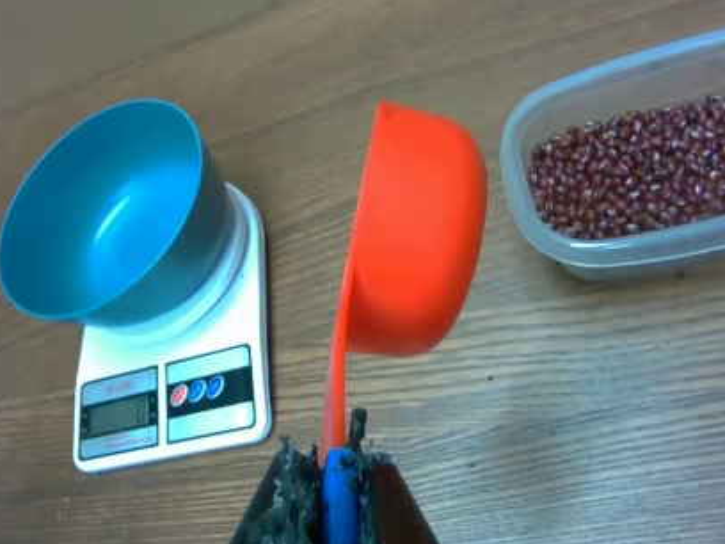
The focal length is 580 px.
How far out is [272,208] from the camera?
18.22 inches

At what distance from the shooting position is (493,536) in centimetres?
30.8

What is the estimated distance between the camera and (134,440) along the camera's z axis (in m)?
0.391

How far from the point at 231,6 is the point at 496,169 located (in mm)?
344

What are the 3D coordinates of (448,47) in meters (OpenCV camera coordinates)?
(0.071, -0.185, 0.476)

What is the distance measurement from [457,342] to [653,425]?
11.6 cm

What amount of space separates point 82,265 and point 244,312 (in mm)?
144

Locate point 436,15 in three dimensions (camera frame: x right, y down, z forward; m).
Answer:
(0.063, -0.222, 0.499)

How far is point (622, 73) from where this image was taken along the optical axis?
0.324 meters

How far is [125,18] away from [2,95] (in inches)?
7.60

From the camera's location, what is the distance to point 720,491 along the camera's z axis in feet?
0.928

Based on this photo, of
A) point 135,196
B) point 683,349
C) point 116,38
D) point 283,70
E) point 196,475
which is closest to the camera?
point 683,349

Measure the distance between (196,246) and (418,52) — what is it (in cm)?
25.8

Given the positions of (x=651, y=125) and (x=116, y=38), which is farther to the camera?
(x=116, y=38)

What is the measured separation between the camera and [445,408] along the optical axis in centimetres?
34.7

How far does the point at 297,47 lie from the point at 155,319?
30.1cm

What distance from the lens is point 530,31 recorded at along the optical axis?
0.454m

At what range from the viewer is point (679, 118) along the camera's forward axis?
13.09 inches

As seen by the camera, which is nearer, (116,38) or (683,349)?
(683,349)

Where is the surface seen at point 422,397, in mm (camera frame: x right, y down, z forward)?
(36, 77, 354)

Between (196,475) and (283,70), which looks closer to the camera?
(196,475)

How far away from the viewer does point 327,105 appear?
0.494 meters

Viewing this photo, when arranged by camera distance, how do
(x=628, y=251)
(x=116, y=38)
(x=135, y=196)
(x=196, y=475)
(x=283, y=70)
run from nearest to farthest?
1. (x=628, y=251)
2. (x=196, y=475)
3. (x=135, y=196)
4. (x=283, y=70)
5. (x=116, y=38)
